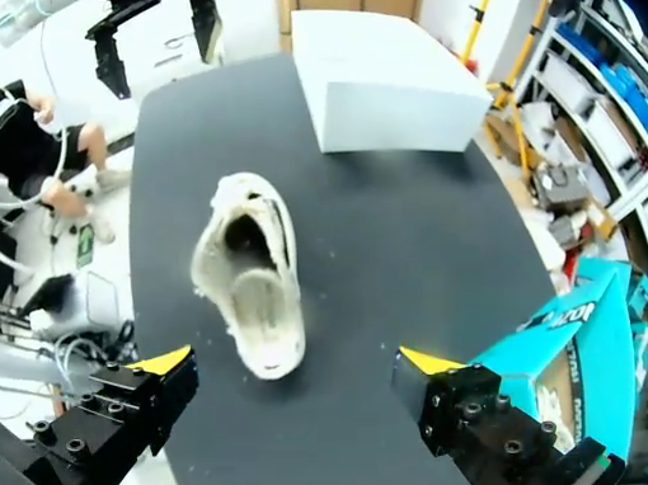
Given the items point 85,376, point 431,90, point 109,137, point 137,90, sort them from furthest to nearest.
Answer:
point 109,137
point 137,90
point 85,376
point 431,90

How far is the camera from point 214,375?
279 millimetres

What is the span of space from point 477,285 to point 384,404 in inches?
8.56

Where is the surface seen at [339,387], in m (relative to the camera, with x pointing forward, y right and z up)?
(0.286, 0.022, -0.171)

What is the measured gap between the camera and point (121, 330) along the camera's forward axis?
0.834 metres

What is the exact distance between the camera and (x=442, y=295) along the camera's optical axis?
34.4cm

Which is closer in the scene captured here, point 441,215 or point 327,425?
point 327,425

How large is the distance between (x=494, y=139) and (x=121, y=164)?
103.21 inches

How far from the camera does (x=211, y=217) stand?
1.214 ft

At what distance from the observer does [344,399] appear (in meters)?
0.280

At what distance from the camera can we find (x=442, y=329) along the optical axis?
0.324 metres

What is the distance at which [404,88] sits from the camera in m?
0.326

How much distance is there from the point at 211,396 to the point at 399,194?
39.1 centimetres

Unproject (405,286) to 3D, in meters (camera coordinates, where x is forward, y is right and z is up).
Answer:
(0.346, 0.110, -0.057)

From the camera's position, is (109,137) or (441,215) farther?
(109,137)

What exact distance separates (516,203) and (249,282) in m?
1.699

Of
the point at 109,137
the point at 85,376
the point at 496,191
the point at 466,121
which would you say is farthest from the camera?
the point at 109,137

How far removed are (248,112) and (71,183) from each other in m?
1.832

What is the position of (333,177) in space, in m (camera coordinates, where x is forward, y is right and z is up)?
(0.414, 0.016, 0.102)

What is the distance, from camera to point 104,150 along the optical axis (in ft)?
3.368

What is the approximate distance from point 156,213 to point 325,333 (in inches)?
12.42

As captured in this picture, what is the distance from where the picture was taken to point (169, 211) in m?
0.371
